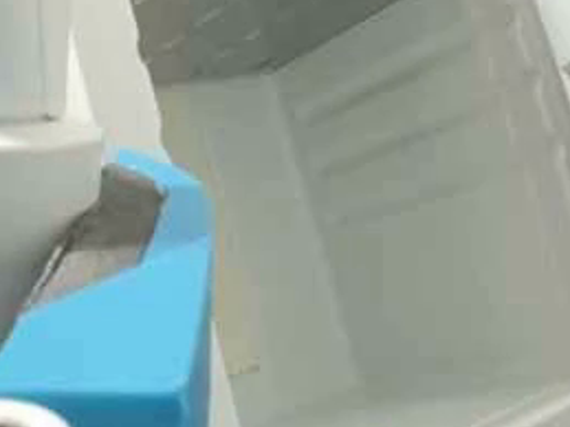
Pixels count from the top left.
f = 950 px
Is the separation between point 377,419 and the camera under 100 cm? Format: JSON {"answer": true}
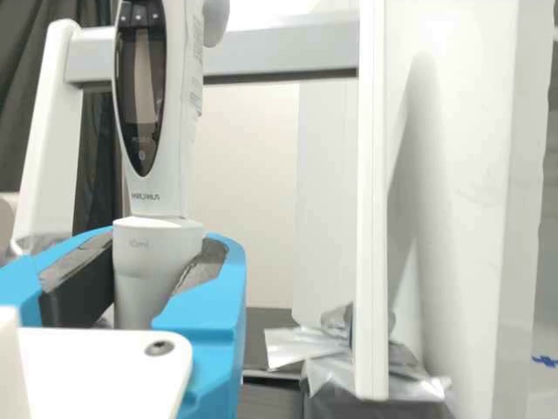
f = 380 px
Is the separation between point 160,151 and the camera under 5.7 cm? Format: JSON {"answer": false}
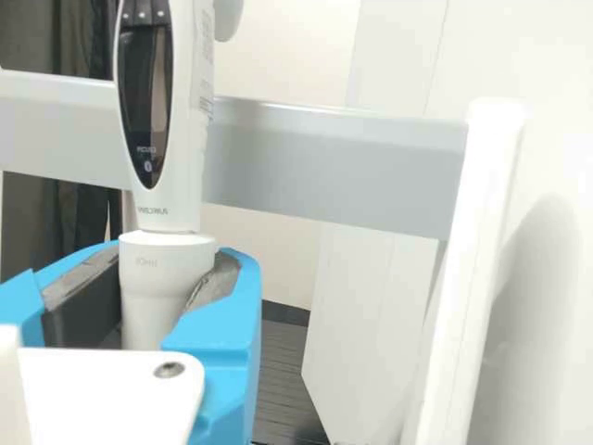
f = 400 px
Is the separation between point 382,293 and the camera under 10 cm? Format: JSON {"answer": false}
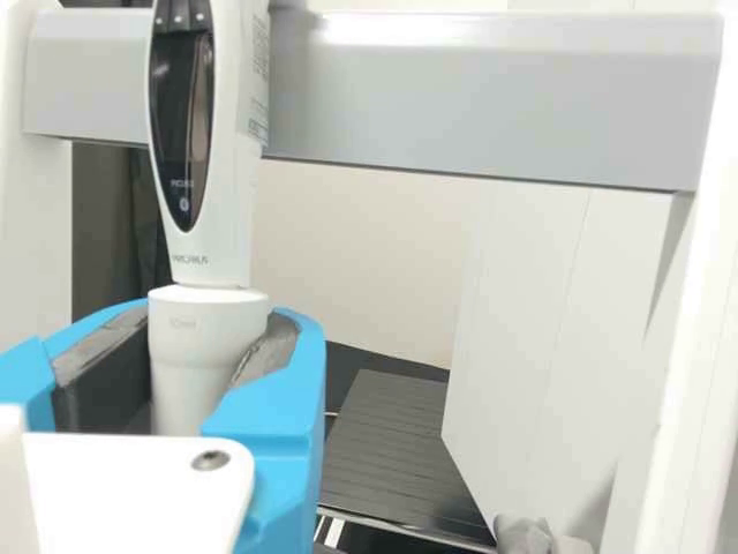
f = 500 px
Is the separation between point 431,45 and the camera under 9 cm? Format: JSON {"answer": false}
